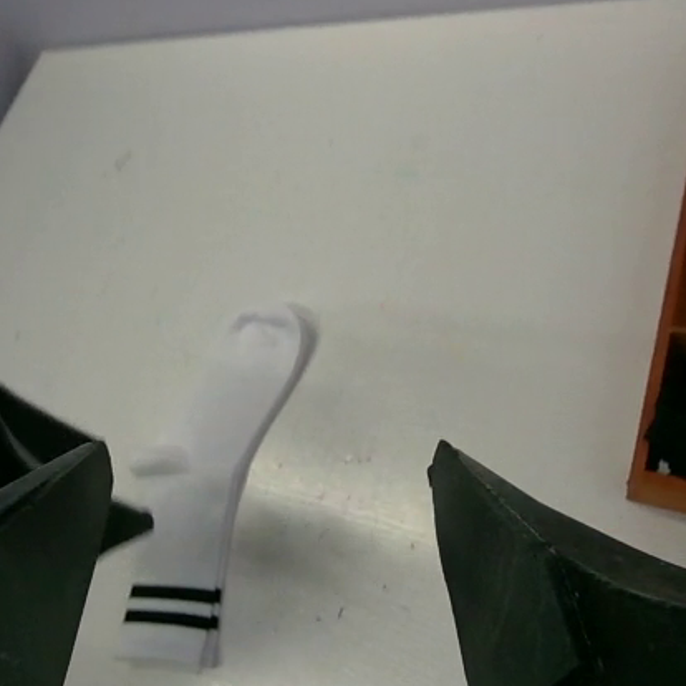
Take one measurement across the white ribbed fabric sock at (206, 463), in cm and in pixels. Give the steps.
Actual size ~ 27.9 cm
Edges: (146, 661), (252, 312)
Size in pixels = sqrt((252 - 146)**2 + (661 - 312)**2) = 365 px
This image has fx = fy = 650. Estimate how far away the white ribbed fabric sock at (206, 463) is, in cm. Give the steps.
Depth = focal length * actual size / size in pixels = 650 * 27.9 / 365 = 49.7 cm
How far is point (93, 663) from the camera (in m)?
0.480
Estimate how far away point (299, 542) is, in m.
0.451
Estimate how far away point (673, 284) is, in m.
0.371
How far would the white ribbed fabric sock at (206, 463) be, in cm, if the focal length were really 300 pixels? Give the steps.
Depth = focal length * actual size / size in pixels = 300 * 27.9 / 365 = 22.9 cm
